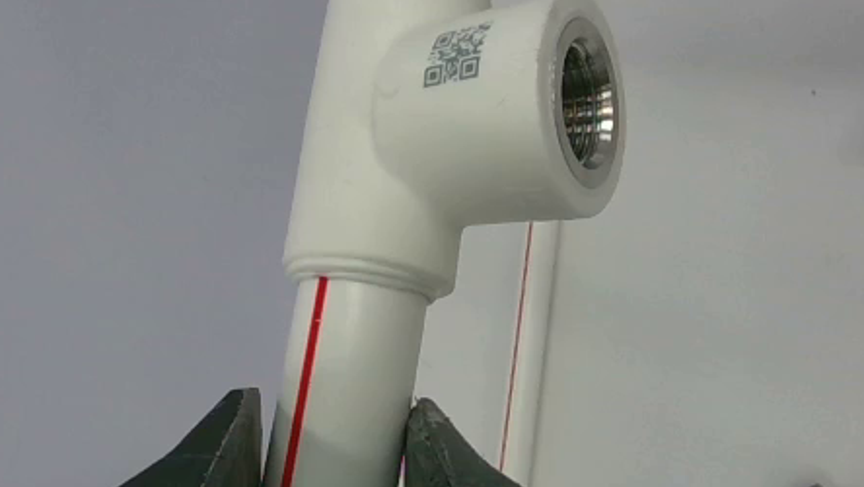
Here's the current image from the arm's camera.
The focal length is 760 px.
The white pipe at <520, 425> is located 40.8 cm from the end effector's fingertips.
